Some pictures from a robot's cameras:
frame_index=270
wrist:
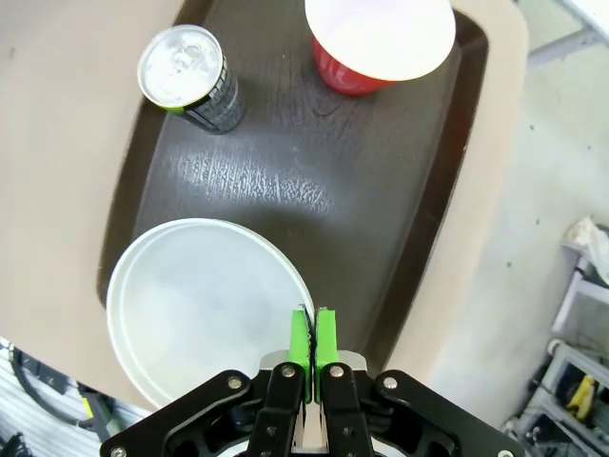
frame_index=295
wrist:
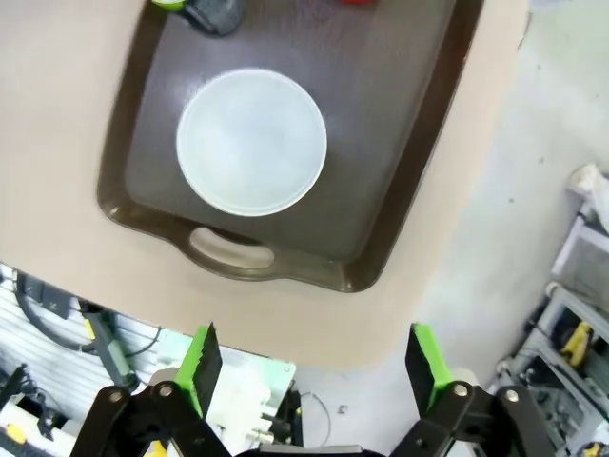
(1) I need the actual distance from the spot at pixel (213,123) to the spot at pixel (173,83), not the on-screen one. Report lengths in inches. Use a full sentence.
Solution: The distance of the spot at pixel (213,123) from the spot at pixel (173,83) is about 2.6 inches.
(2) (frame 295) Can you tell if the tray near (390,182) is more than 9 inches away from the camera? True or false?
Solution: True
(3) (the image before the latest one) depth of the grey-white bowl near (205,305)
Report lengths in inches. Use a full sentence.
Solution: The depth of the grey-white bowl near (205,305) is 7.6 inches.
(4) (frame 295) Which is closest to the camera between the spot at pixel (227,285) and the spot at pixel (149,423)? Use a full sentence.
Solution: Depth-wise, of the spot at pixel (227,285) and the spot at pixel (149,423), the nearer is the spot at pixel (149,423).
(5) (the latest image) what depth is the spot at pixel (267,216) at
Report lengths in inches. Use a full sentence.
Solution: The scene depth at the spot at pixel (267,216) is 12.8 inches.
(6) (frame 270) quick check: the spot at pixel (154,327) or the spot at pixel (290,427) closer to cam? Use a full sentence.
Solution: Between the spot at pixel (154,327) and the spot at pixel (290,427), the lens is nearest to the spot at pixel (290,427).
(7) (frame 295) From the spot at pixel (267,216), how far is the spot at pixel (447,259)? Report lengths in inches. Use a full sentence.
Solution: As the crow flies, the spot at pixel (267,216) to the spot at pixel (447,259) is 47.8 inches.
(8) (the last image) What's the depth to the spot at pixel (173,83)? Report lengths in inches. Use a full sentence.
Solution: The depth of the spot at pixel (173,83) is 10.8 inches.
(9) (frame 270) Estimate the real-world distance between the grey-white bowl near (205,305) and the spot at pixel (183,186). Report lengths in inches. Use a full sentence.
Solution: As the crow flies, the grey-white bowl near (205,305) to the spot at pixel (183,186) is 5.6 inches.
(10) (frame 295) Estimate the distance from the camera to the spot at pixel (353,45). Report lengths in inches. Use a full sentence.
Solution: The camera is separated from the spot at pixel (353,45) by 10.6 inches.
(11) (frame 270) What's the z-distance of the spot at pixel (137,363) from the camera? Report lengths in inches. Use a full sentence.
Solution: The depth of the spot at pixel (137,363) is 7.1 inches.
